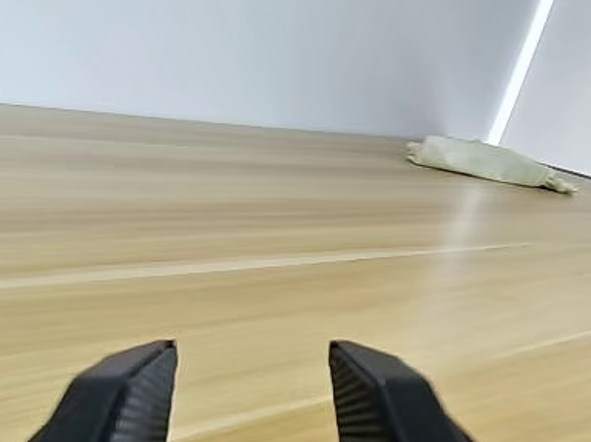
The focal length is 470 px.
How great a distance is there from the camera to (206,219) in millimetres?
325

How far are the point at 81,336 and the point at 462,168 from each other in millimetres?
616

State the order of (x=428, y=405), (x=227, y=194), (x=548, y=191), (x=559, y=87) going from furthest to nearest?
(x=559, y=87), (x=548, y=191), (x=227, y=194), (x=428, y=405)

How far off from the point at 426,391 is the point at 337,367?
0.078 ft

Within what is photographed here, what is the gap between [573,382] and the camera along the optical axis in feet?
0.738

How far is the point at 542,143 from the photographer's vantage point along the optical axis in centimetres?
93.7

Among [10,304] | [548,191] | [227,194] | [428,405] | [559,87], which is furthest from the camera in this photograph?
[559,87]

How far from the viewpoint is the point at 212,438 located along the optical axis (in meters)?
0.143

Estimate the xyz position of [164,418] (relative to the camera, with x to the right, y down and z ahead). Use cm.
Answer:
(-2.5, 3.7, 8.1)

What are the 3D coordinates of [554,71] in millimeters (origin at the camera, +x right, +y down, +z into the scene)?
(446, -252, 926)

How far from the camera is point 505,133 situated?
3.210 ft

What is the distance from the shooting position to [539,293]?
32.0cm

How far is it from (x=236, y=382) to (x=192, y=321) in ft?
0.153

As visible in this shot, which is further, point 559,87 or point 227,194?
point 559,87

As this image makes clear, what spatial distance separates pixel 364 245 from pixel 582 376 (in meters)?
0.153

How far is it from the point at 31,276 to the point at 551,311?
0.295m

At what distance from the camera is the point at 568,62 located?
915 millimetres

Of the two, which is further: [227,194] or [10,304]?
[227,194]

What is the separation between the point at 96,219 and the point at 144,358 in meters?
0.235

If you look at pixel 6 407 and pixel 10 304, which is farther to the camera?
pixel 10 304

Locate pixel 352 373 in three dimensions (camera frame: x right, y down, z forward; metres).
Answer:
(0.010, 0.027, 0.081)

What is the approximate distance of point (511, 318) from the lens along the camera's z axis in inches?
10.99

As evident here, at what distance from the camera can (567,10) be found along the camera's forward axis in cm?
91.8
